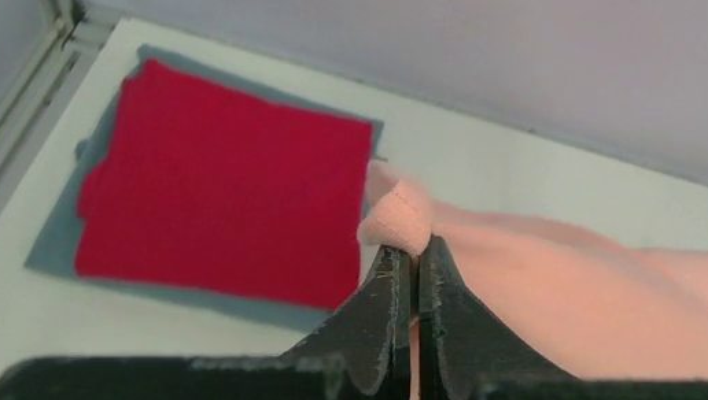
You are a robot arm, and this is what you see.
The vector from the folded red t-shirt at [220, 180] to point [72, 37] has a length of 0.29 m.
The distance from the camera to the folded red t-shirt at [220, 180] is 0.54 m.
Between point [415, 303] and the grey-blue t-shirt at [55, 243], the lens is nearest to point [415, 303].
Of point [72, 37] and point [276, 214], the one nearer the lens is point [276, 214].
